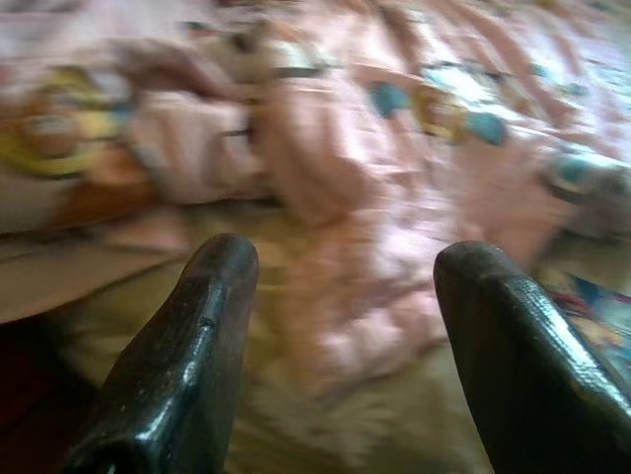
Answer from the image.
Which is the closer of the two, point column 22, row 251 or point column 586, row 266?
Going with point column 22, row 251.
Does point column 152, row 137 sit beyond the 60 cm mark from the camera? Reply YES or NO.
NO
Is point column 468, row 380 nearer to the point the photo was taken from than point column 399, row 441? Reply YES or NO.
YES
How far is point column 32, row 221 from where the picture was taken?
The camera is 26.5 cm from point column 32, row 221.
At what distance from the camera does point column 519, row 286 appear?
7.0 cm or so.
